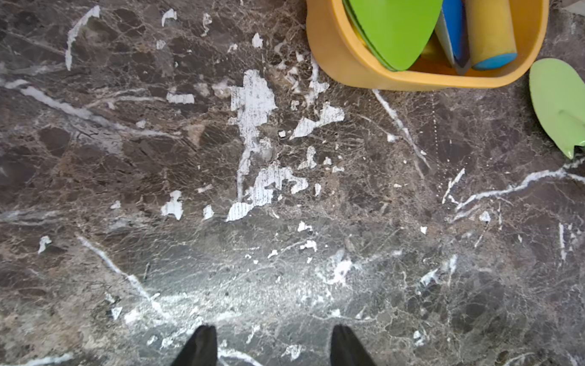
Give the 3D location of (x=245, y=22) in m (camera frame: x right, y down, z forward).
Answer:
(-0.034, -0.107, 0.201)

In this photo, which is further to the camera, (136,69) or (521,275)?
(521,275)

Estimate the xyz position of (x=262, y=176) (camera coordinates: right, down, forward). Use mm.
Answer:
(-23, -4, 212)

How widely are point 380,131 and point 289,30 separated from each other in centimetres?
10.5

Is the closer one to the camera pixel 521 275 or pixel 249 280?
pixel 249 280

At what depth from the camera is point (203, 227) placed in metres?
0.200

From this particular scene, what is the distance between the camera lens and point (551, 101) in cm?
30.6

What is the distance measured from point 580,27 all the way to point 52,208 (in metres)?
0.504

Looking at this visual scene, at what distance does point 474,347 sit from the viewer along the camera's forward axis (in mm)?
296

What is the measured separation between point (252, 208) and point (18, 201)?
14.4cm

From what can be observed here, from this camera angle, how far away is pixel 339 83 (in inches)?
9.03

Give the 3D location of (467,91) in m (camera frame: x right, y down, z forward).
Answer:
(0.161, -0.079, 0.275)

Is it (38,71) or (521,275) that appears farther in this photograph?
(521,275)

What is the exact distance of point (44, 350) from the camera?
171 millimetres

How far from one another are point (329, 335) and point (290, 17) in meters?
0.237

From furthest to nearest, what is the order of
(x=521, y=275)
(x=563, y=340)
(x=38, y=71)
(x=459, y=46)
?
(x=563, y=340)
(x=521, y=275)
(x=459, y=46)
(x=38, y=71)

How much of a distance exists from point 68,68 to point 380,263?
265 mm

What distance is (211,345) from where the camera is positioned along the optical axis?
86mm

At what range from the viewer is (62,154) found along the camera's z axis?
0.551ft

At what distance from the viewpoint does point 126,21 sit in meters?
0.176

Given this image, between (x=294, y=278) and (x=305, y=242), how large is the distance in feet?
0.089

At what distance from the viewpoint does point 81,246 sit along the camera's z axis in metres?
0.175

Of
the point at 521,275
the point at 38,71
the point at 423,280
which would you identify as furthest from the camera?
the point at 521,275
